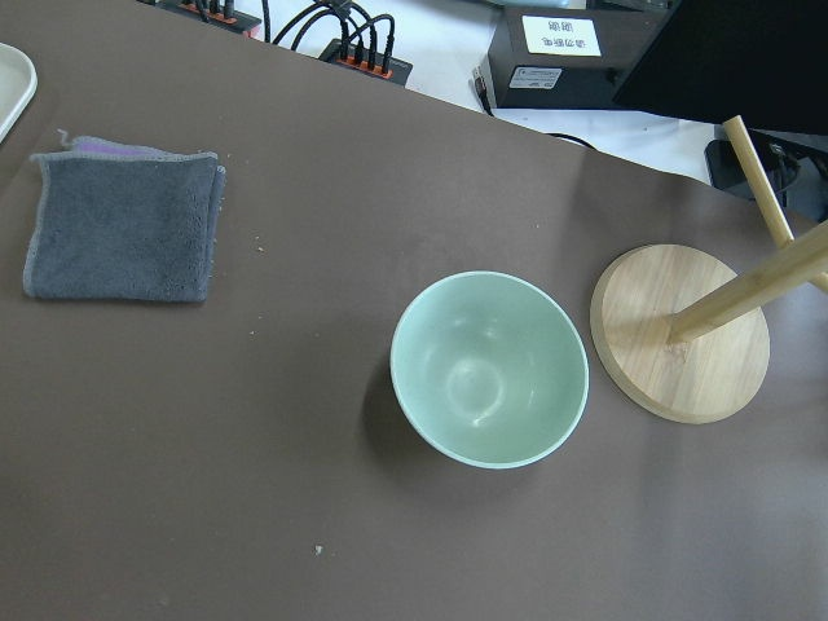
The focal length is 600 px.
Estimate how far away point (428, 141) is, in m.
0.519
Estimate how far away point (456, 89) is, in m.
0.667
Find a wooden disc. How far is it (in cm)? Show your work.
Pixel: (700, 381)
Edges: (623, 255), (735, 411)
Apparent span = √((735 − 623)² + (411 − 255)²) = 192 px
Actual span ≈ 14.9 cm
Depth = focal length × actual span / apparent span = 600 × 14.9 / 192 = 46.6 cm
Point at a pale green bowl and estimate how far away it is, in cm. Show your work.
Pixel: (489, 375)
Edges: (391, 370), (586, 370)
Apparent span = 586 − 391 = 195 px
Actual span ≈ 13.2 cm
Depth = focal length × actual span / apparent span = 600 × 13.2 / 195 = 40.6 cm
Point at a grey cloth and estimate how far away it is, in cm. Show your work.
Pixel: (127, 214)
Edges: (38, 215), (213, 227)
Apparent span = √((213 − 38)² + (227 − 215)²) = 175 px
Actual span ≈ 12.4 cm
Depth = focal length × actual span / apparent span = 600 × 12.4 / 175 = 42.5 cm
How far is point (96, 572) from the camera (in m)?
0.369
